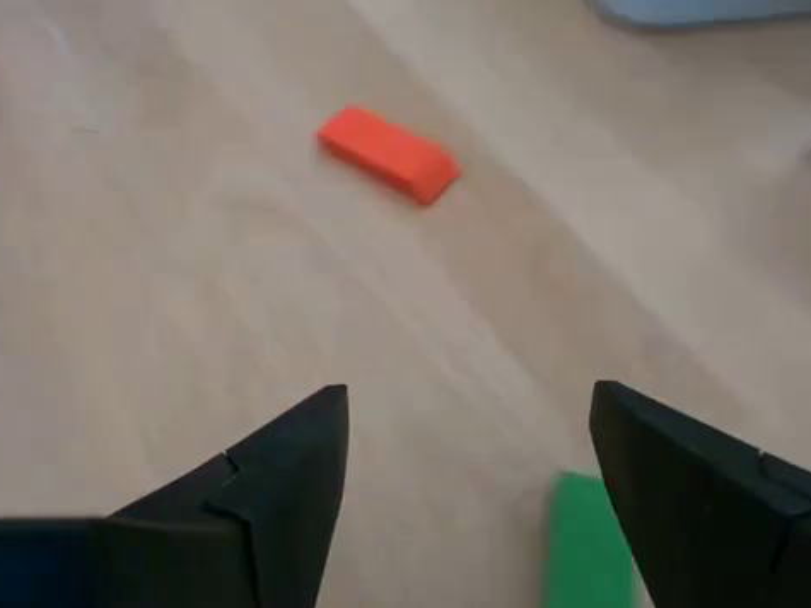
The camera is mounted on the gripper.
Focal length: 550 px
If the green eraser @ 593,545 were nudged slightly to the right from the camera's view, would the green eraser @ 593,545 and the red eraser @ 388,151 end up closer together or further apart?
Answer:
Further apart.
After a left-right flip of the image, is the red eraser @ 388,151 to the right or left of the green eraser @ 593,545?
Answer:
Right.
